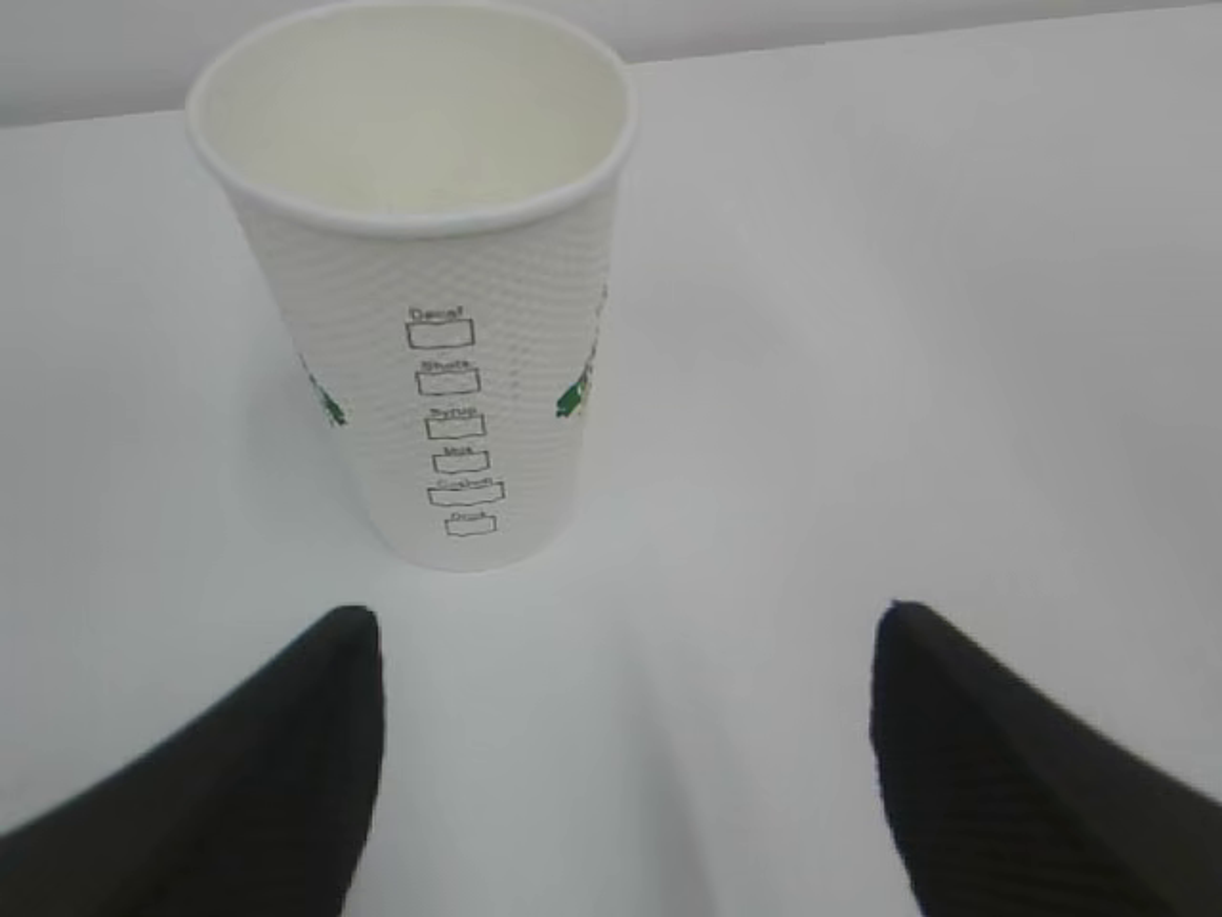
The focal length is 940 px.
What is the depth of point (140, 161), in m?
0.385
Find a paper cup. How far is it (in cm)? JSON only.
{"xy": [428, 285], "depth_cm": 16.4}
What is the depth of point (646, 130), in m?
0.413
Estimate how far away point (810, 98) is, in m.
0.435
